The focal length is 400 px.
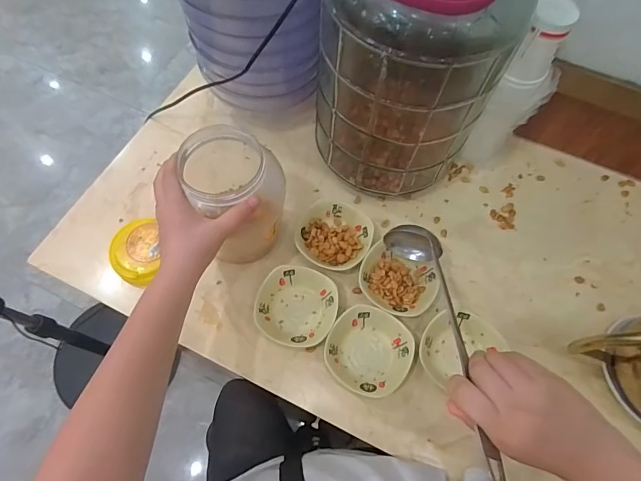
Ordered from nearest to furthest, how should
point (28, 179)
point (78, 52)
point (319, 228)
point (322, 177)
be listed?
point (319, 228)
point (322, 177)
point (28, 179)
point (78, 52)

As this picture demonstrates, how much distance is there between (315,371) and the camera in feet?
1.620

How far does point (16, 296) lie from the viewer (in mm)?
1309

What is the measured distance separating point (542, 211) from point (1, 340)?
150.6cm

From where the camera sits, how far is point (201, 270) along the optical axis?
1.293 feet

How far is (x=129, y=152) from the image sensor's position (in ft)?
1.979

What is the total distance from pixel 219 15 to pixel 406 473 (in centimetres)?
56.6

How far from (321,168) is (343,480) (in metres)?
0.417

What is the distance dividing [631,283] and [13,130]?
1.911m

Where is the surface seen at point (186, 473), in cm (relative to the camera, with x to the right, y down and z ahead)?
(-37.5, 65.2, 110.4)

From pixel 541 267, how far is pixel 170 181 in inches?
19.93

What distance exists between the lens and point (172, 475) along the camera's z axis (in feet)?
3.620

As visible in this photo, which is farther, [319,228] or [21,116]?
[21,116]

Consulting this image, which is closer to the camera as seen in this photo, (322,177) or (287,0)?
(287,0)

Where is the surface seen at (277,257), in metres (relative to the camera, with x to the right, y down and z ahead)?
(-0.061, 0.024, 0.553)

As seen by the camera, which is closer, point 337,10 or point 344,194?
point 337,10

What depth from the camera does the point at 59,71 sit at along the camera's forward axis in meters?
1.599

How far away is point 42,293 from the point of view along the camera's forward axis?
1286 millimetres

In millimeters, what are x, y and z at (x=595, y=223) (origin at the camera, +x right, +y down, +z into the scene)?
(415, -25, 604)

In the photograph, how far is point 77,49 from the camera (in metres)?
1.636

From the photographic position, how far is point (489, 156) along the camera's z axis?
62.4 centimetres

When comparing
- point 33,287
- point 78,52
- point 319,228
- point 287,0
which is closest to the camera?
point 287,0

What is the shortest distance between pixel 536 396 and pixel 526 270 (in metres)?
0.318
